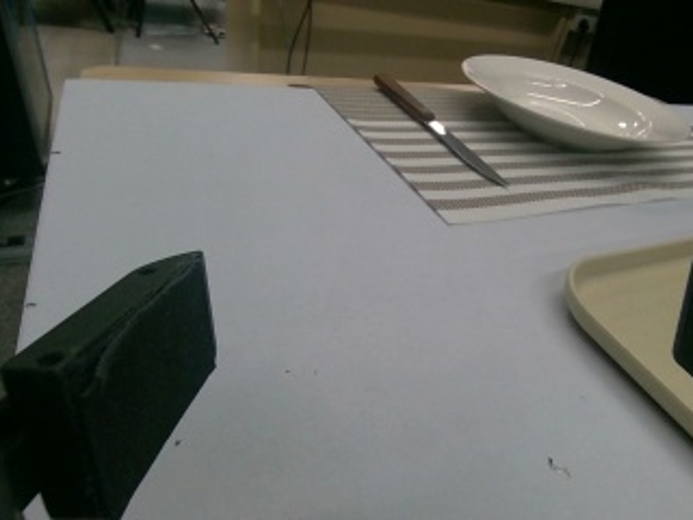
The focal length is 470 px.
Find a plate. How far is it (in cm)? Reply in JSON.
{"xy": [572, 102], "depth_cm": 48.9}
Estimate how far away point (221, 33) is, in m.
2.785
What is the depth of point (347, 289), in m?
0.208
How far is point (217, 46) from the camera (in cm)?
269.3
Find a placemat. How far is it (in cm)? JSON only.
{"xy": [585, 180], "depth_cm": 36.2}
